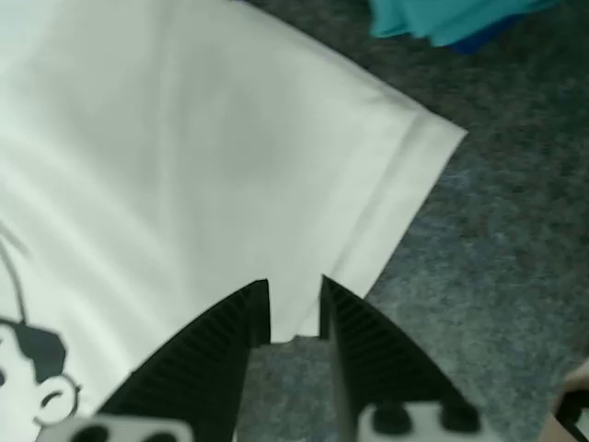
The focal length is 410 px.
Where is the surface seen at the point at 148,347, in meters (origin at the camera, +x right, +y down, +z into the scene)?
(-0.068, 0.059, 0.198)

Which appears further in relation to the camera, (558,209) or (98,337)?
(98,337)

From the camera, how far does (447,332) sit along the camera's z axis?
18.4 centimetres

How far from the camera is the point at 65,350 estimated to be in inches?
7.94

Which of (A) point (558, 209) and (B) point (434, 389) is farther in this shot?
(A) point (558, 209)

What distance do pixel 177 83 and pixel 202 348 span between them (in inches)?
4.71

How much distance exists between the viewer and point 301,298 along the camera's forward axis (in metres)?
0.187

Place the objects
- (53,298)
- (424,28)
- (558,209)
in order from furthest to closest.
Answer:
(53,298) > (558,209) > (424,28)

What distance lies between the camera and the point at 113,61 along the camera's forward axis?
0.176 meters

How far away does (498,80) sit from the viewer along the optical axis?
0.540 ft

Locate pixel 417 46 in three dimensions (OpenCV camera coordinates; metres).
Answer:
(0.050, -0.070, 0.166)

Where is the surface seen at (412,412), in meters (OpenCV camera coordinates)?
(0.022, 0.035, 0.077)

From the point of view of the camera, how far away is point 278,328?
0.191 m

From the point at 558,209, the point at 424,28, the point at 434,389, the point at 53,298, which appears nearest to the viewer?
the point at 434,389

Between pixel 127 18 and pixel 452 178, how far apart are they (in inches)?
5.89

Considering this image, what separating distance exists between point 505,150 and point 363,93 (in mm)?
62

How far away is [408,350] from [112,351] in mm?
155

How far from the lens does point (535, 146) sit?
6.59 inches

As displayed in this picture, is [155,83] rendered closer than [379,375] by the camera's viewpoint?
No

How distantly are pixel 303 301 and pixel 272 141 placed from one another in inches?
2.84

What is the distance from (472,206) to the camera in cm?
17.4

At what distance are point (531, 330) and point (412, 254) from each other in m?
0.061

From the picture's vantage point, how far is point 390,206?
17.7 cm
